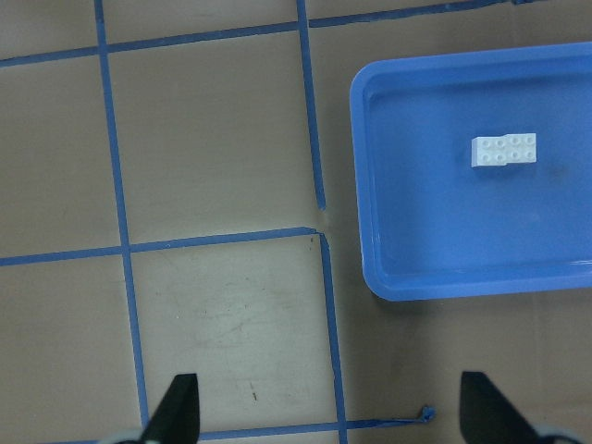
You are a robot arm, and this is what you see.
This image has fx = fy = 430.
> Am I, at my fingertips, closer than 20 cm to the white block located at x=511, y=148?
No
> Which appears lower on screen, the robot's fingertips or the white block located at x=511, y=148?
The robot's fingertips
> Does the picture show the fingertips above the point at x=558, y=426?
Yes
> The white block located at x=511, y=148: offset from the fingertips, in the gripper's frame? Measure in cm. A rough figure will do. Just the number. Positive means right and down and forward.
[22, -10, 33]
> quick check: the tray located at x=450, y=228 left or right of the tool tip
right
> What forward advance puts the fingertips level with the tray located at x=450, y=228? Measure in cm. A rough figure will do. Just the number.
35
